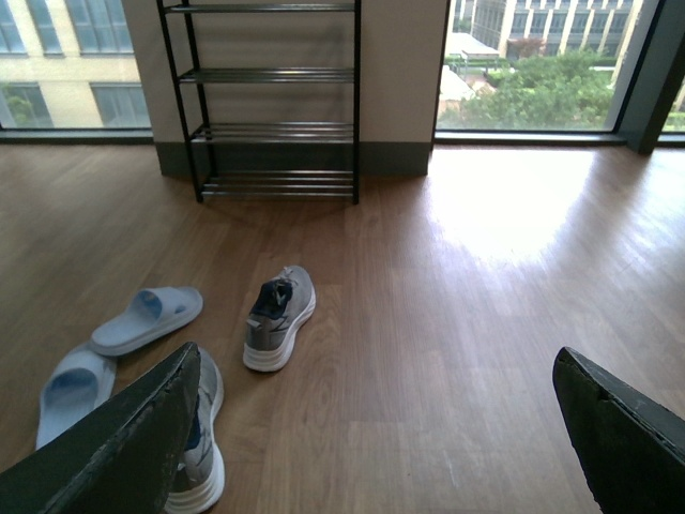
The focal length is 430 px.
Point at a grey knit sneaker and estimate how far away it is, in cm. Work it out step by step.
Position in the image: (286, 302)
Opposite edges: (252, 306), (297, 329)
Size in the image = √((297 − 252)² + (329 − 306)²) = 51 px
True size ≈ 9.0 cm
Distance from the camera = focal length × true size / size in the image = 430 × 9.0 / 51 = 75.9 cm
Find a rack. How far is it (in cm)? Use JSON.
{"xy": [336, 181], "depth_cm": 139.3}
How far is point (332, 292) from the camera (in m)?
0.910
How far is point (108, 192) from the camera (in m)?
1.330
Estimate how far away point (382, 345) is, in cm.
78.5
